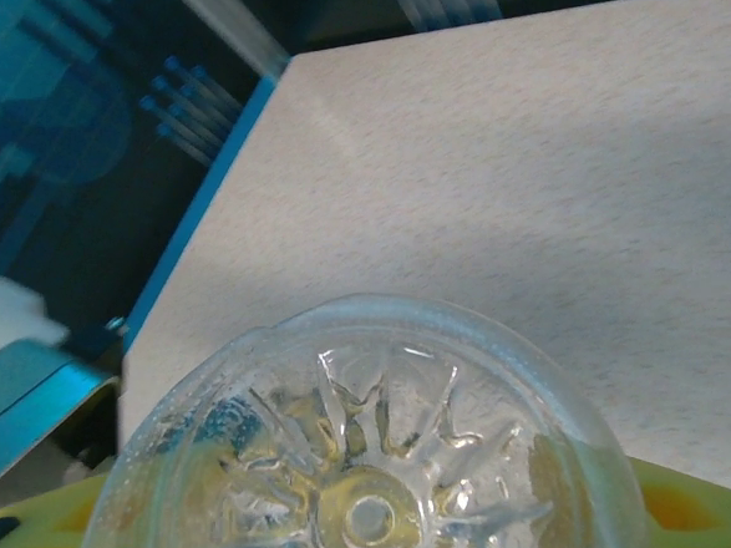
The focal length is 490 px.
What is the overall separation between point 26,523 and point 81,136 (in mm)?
748

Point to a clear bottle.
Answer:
(372,477)

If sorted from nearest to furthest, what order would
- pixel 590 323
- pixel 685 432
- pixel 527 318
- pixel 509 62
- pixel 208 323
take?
pixel 685 432 < pixel 590 323 < pixel 527 318 < pixel 509 62 < pixel 208 323

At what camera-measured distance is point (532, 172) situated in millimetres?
438

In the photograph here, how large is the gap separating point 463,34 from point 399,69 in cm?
8.9

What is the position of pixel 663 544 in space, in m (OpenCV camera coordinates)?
(0.035, 0.031, 0.055)

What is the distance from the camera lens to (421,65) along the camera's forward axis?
1.972 feet

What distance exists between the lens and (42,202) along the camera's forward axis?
0.665 metres

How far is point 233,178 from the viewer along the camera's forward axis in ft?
2.448

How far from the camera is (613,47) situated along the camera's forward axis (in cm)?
44.6

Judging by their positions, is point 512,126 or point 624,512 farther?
point 512,126

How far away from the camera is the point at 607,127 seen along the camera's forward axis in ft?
1.357

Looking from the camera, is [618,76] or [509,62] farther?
[509,62]

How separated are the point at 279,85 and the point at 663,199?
0.618 m

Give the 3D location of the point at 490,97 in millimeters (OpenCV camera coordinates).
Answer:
(130, -184, 509)

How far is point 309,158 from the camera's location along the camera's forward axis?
0.650 metres

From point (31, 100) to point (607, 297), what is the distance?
2.346 feet

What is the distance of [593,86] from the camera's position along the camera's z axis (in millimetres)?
440
